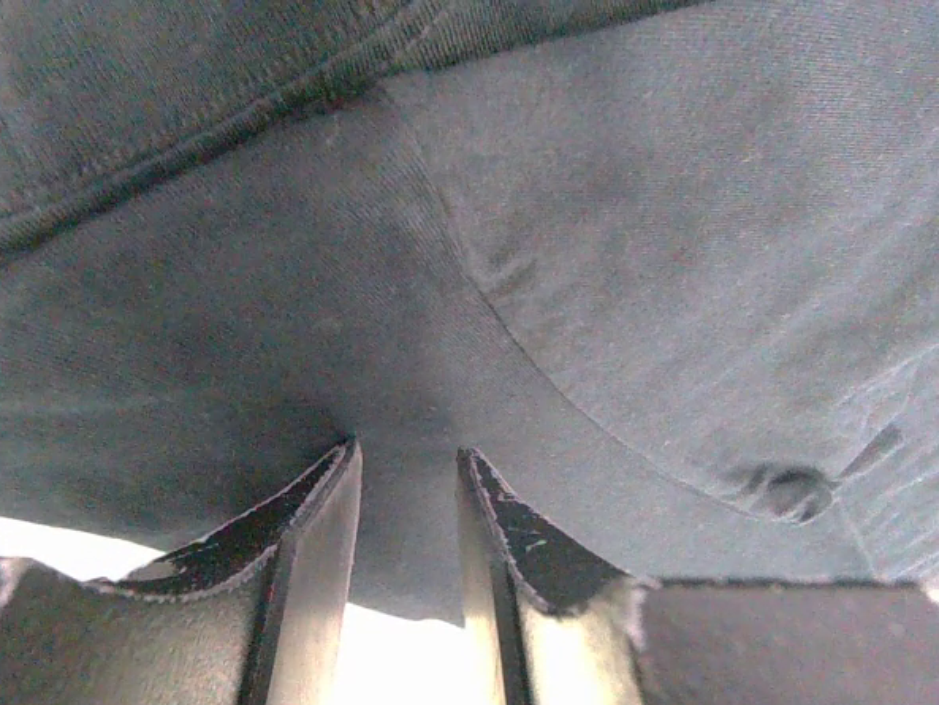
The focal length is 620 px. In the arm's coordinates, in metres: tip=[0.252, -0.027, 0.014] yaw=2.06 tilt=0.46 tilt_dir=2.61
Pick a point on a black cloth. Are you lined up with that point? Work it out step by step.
Black cloth: at (624, 257)
Going straight down, the gripper lands at: (398, 444)
Error right in the image ≈ 0.055 m
Error up in the image ≈ 0.041 m
Image right, in the arm's axes = (cos(yaw), sin(yaw)) = (cos(2.06), sin(2.06)) = (-0.470, 0.883)
Image up, in the arm's axes = (-sin(yaw), cos(yaw)) = (-0.883, -0.470)
Move = error right × image right + error up × image up = 0.055 × (-0.470, 0.883) + 0.041 × (-0.883, -0.470) = (-0.062, 0.029) m
Target = tip + move = (0.252, -0.027) + (-0.062, 0.029) = (0.190, 0.002) m
Distance to move = √((-0.062)² + 0.029²) = 0.068 m
Lined up (within 0.02 m)? 0.068 ≥ 0.02, so no
